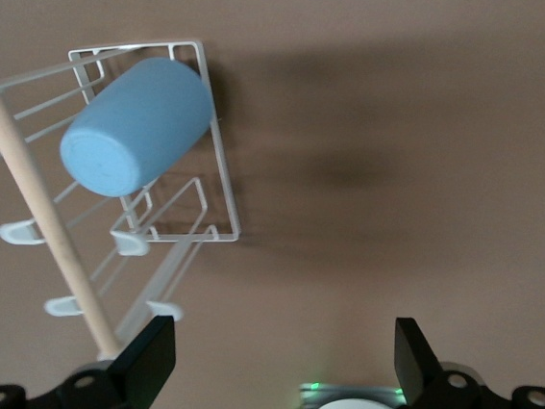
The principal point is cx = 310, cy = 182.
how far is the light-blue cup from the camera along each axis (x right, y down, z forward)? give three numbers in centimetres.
(-11.5, -5.0, 26.9)
